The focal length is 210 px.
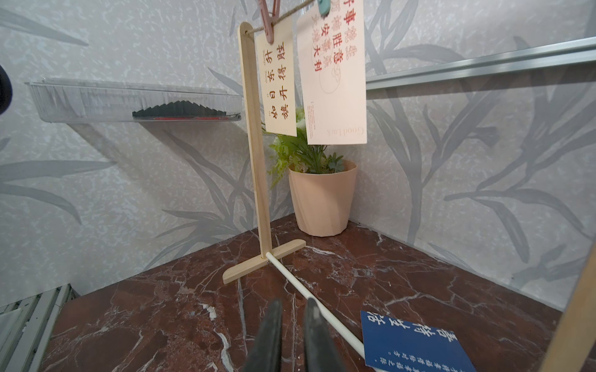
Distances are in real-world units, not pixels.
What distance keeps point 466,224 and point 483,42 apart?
346 mm

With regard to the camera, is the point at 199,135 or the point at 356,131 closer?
the point at 356,131

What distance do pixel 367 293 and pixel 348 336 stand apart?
0.116m

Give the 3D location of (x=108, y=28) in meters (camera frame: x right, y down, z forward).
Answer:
(-0.379, -0.307, 0.431)

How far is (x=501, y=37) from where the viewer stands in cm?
37.5

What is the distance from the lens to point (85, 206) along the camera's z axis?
1.537ft

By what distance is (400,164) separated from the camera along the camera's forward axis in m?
0.563

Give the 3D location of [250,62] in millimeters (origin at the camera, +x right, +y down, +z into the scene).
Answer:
(-72, -206, 370)

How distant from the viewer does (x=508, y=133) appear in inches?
15.45

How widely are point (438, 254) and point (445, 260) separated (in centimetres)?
1.9

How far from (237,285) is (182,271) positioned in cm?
15.5

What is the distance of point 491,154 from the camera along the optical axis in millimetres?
417

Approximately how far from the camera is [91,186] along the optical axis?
1.532ft

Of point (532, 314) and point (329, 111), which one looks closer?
point (329, 111)

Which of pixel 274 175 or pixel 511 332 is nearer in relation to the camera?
pixel 511 332

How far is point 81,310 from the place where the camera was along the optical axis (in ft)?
1.329

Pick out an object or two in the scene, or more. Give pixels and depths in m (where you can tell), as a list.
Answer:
- teal clothespeg (324, 3)
- pink clothespeg (269, 22): 0.291 m

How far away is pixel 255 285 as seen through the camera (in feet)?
1.460
